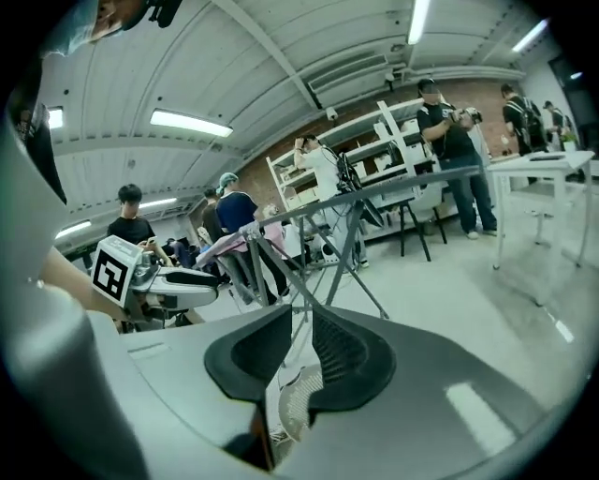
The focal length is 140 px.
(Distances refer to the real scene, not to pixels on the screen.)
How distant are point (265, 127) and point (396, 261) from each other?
131.64 inches

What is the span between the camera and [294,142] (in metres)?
2.59

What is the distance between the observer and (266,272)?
8.628 ft

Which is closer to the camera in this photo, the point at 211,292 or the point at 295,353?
the point at 211,292

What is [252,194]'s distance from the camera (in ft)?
10.93

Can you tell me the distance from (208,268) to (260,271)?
2935 mm

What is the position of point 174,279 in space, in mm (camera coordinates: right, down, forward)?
(-216, 72, 189)

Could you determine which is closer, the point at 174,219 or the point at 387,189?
the point at 387,189

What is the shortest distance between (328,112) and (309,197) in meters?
1.36

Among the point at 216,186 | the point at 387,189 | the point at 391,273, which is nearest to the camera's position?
the point at 387,189

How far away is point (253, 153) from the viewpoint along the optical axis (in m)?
2.89

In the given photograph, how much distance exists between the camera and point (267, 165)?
2962mm

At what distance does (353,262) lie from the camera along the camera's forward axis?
1.58 meters

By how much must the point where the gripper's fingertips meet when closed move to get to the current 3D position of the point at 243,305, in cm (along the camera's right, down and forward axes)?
(-79.4, 89.4, 168.8)

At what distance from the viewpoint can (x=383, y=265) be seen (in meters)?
1.46

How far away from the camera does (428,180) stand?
231 mm

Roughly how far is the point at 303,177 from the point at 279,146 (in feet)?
4.00

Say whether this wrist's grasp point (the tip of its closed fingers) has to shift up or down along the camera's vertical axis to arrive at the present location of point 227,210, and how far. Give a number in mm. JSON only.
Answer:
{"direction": "up", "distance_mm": 305}

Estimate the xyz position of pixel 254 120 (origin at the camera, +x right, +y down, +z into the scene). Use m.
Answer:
(-0.888, -2.206, 2.159)

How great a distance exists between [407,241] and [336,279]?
185.8 cm

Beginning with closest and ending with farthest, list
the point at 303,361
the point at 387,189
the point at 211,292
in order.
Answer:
the point at 211,292 < the point at 387,189 < the point at 303,361

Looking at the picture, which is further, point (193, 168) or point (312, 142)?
point (193, 168)

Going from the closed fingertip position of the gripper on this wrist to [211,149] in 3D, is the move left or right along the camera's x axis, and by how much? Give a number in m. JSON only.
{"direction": "left", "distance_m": 1.544}

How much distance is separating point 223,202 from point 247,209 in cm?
25.0

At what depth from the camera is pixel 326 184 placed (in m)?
1.33

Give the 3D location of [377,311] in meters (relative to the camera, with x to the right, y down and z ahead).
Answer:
(0.571, 0.555, 0.915)

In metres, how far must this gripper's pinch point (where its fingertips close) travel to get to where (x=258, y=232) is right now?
0.35
